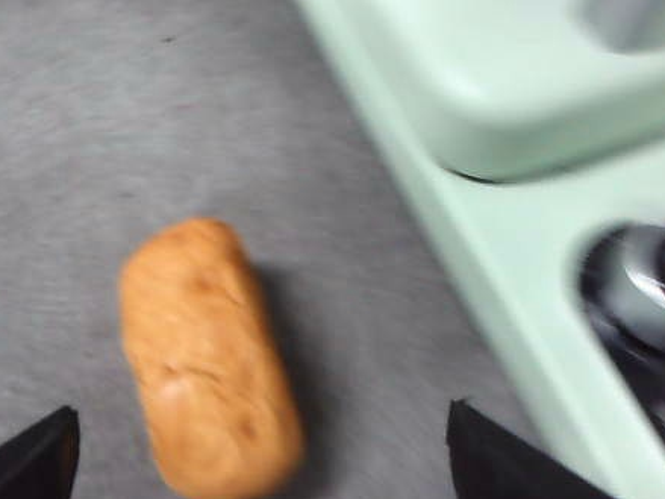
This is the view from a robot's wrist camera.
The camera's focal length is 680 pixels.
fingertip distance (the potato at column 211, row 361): 9 centimetres
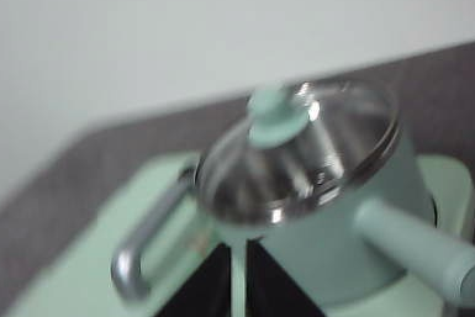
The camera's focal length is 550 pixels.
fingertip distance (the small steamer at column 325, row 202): 22 centimetres
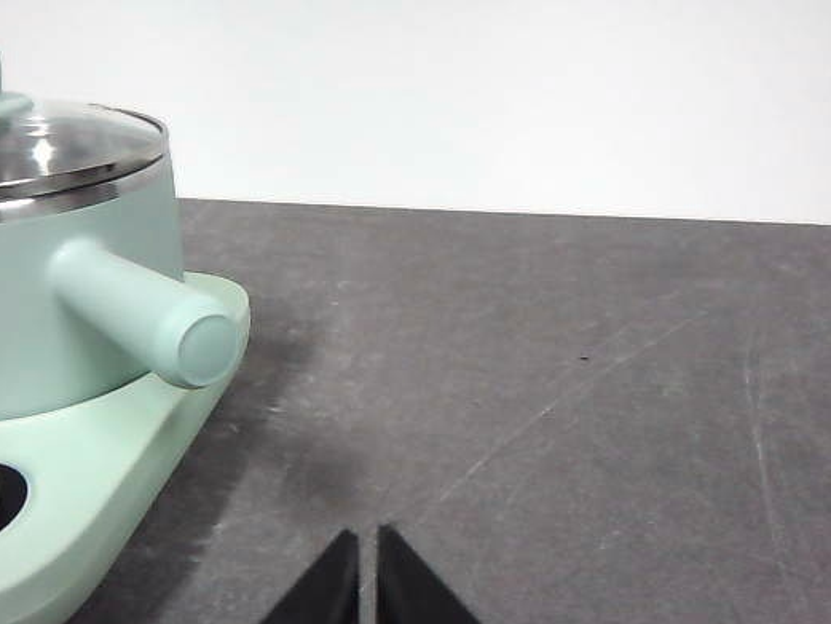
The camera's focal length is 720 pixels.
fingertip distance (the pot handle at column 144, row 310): 14 centimetres
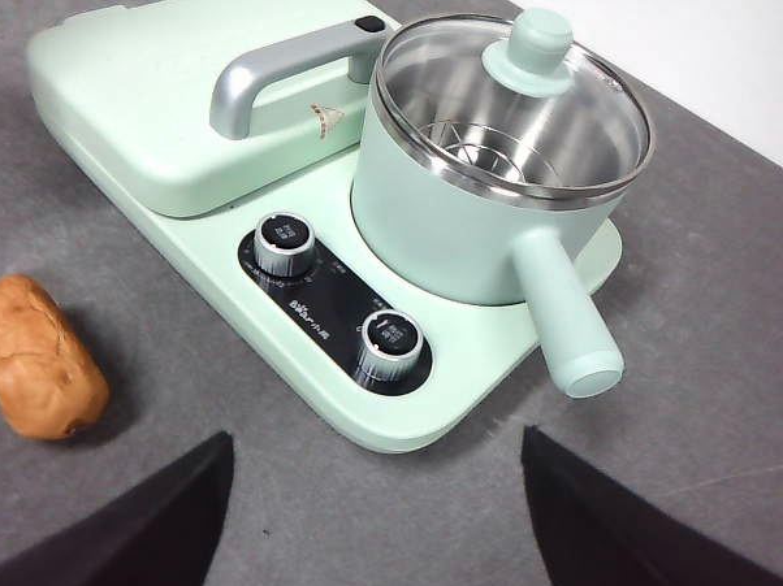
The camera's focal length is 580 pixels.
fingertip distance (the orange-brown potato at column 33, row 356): 23 centimetres
